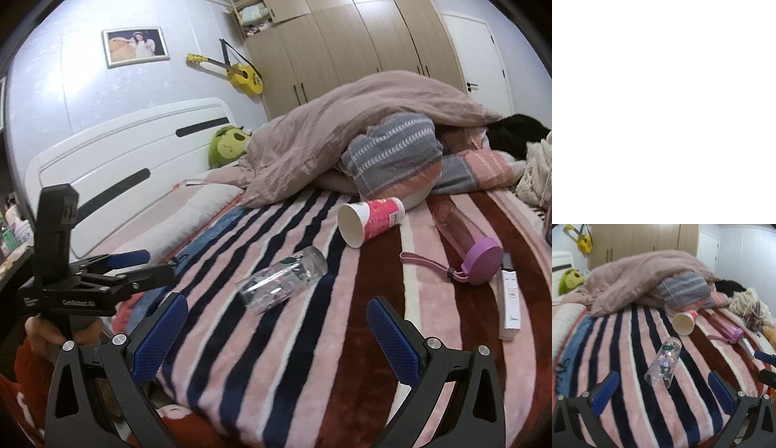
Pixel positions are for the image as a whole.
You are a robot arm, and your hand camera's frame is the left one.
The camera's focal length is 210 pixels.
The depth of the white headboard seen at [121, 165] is 74.6 centimetres.
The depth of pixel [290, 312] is 30.2 centimetres.
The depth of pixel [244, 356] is 25.8 centimetres.
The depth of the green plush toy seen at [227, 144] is 121.4 centimetres.
